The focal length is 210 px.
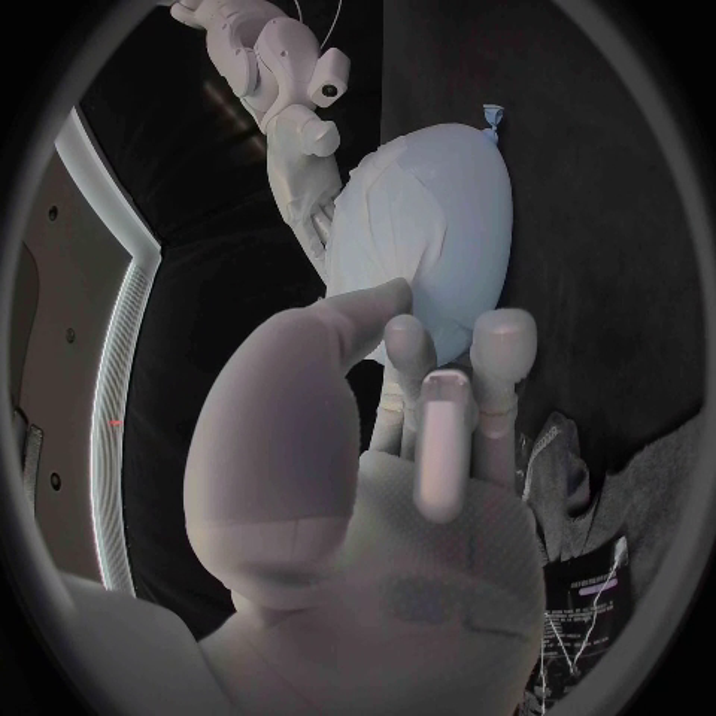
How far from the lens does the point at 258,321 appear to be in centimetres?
73.5
